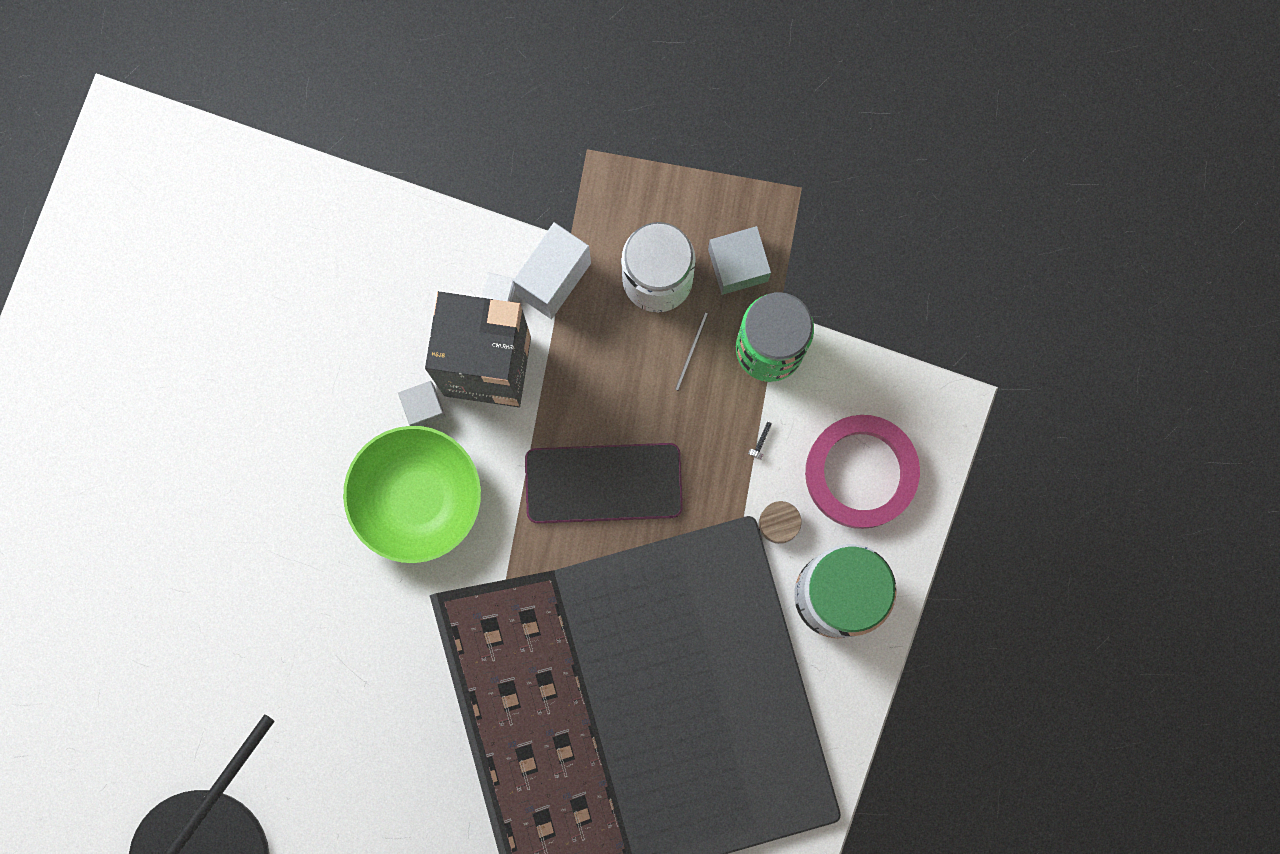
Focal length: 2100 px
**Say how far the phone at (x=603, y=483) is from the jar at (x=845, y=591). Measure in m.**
0.28 m

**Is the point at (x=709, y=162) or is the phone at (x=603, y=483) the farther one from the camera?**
the point at (x=709, y=162)

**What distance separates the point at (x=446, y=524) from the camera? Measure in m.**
2.02 m

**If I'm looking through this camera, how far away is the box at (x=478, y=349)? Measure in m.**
1.86 m

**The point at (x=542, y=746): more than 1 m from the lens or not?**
yes

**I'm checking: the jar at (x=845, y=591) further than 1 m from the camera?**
yes

